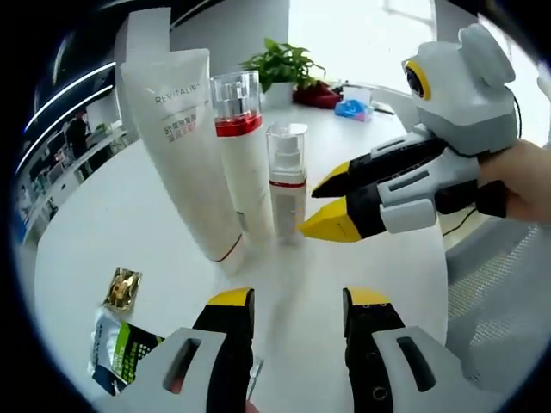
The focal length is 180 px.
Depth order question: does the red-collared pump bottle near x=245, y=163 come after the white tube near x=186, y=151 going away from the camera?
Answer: Yes
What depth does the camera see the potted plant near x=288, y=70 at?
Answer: 59.6 cm
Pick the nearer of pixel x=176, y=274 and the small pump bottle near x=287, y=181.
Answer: The small pump bottle near x=287, y=181
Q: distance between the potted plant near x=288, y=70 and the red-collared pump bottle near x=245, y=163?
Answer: 72.4 cm
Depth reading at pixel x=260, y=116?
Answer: 13.4 cm
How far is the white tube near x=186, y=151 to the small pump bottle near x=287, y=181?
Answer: 7.4 cm
